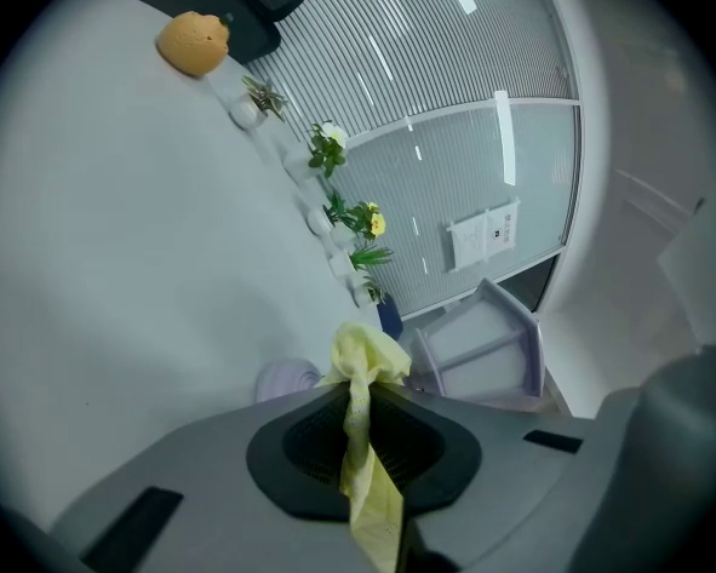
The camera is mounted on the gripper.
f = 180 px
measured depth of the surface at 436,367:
8.4 cm.
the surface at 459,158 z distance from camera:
68.9 cm.
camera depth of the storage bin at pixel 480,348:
7.7 cm.
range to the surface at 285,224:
25.6 cm.
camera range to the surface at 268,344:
13.5 cm.
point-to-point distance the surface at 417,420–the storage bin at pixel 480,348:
4.6 cm.
